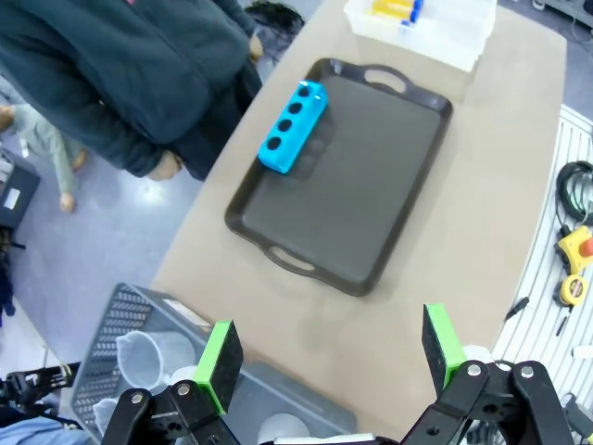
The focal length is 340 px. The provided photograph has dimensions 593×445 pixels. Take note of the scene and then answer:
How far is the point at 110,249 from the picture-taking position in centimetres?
175.6

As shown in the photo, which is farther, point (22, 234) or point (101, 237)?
point (22, 234)

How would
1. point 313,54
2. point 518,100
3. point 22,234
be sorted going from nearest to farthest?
point 518,100, point 313,54, point 22,234

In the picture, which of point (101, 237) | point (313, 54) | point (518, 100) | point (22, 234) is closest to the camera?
point (518, 100)

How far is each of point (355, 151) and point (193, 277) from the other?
37.5cm

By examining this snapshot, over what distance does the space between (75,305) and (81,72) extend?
178.3 centimetres

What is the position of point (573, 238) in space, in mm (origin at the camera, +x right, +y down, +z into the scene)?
(568, 22, 533)

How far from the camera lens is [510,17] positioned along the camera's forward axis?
0.581 m

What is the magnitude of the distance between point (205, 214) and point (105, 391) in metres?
0.421

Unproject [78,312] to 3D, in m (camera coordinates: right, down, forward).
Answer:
(-1.359, 0.523, 1.715)

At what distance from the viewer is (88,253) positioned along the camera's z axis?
5.899 ft

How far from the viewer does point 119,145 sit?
1.952 ft

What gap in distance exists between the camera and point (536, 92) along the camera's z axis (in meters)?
0.532

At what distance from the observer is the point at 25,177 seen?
197.3 cm

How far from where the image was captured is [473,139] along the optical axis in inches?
21.45

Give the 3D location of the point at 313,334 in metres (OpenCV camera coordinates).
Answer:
(0.024, 0.174, 0.532)

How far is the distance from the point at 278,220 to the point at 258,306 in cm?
15.4

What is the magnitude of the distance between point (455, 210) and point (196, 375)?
52.1 centimetres

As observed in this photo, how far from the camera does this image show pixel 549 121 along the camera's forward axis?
1.689 ft

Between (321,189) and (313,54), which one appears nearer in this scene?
(321,189)

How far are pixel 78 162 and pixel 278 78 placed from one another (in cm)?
194.9

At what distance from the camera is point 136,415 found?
3.28 inches
